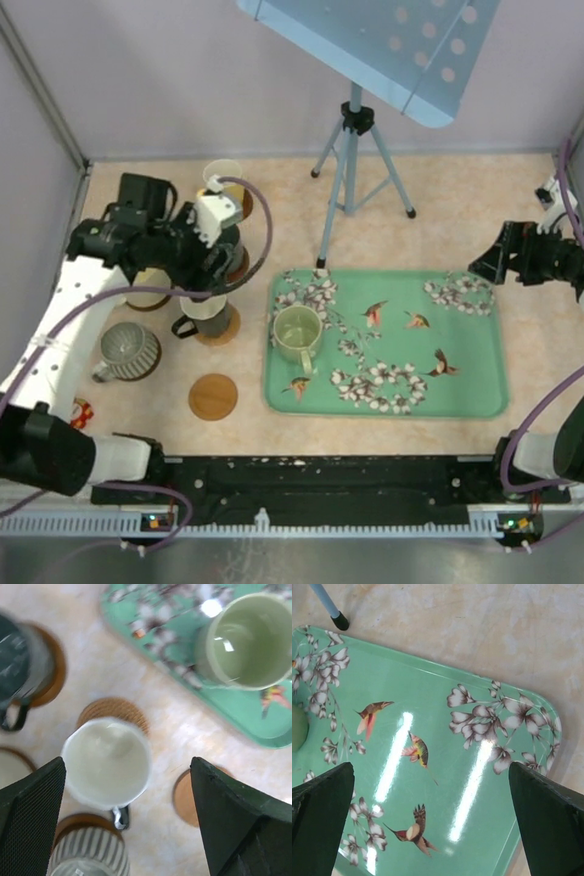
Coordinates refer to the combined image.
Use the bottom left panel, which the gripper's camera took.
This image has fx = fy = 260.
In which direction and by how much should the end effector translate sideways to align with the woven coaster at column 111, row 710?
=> left by 0.021 m
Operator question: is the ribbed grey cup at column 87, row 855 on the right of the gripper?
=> no
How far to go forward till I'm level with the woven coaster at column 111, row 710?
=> 0.160 m
